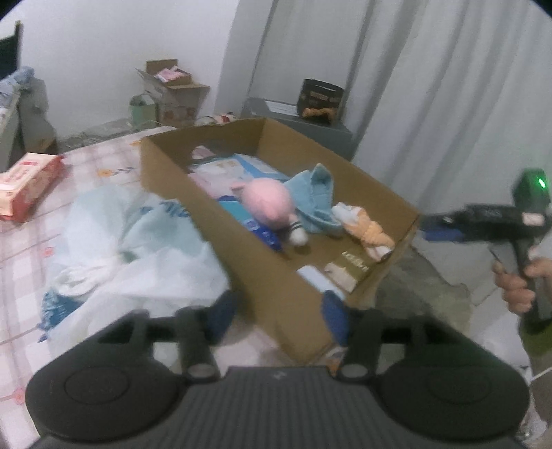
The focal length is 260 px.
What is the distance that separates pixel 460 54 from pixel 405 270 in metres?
1.167

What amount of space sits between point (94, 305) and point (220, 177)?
31.2cm

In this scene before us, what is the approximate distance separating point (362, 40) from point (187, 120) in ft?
4.254

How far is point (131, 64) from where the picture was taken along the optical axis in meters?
1.323

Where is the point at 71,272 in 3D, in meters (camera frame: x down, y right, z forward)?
(0.036, -0.206, 0.191)

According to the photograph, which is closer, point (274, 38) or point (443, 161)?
point (443, 161)

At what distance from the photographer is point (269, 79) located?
152.3cm

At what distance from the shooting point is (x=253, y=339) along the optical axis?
288 millimetres

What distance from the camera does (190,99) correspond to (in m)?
1.546

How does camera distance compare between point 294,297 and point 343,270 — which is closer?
point 294,297

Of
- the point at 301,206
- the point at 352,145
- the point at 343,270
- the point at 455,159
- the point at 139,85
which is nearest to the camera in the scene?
the point at 343,270

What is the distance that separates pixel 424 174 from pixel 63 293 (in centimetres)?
145.1

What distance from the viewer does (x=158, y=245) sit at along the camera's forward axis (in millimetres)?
218

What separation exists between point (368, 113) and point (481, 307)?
1299 millimetres

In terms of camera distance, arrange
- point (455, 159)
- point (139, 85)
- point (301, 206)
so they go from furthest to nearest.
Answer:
point (139, 85) > point (455, 159) > point (301, 206)

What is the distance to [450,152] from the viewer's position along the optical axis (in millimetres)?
1054

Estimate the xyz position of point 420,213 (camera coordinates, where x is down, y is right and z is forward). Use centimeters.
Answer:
(-3.7, 23.7, 39.4)

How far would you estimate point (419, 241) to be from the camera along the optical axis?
1349mm

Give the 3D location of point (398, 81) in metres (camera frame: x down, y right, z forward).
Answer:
(-0.764, 0.584, 1.019)

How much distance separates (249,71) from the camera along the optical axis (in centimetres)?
152.6

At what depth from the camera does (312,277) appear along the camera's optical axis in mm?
295

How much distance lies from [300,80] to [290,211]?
137.2 centimetres

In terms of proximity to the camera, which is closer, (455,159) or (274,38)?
(455,159)
